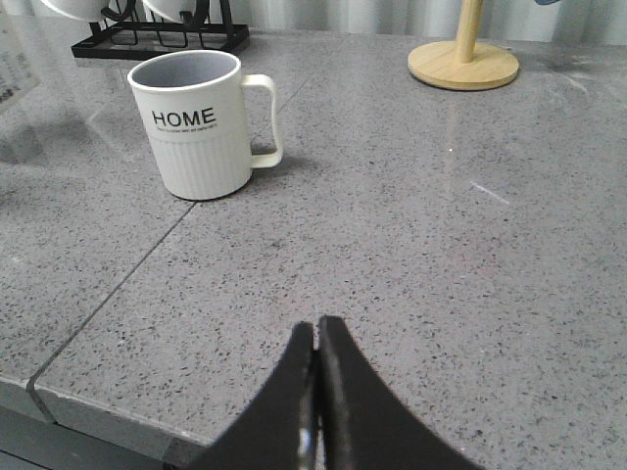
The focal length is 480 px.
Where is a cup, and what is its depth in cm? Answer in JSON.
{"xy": [188, 92], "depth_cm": 33.0}
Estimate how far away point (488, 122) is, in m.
0.475
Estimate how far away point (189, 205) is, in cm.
38.9
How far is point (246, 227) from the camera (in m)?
0.363
